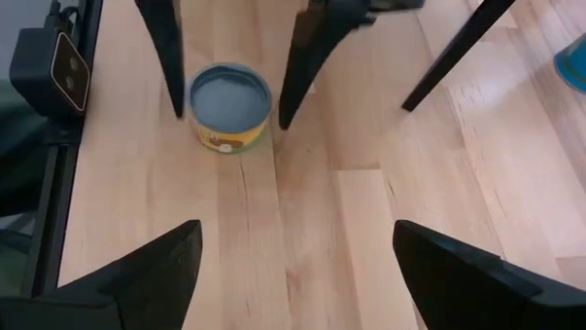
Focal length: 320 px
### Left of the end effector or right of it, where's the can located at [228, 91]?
Left.

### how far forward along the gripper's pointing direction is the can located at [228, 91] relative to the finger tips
Around 15.3 centimeters.

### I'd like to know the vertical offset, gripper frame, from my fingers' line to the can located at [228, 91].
3.3 centimeters up.

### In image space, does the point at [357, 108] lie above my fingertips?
Yes.

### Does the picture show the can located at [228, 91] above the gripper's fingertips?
Yes.

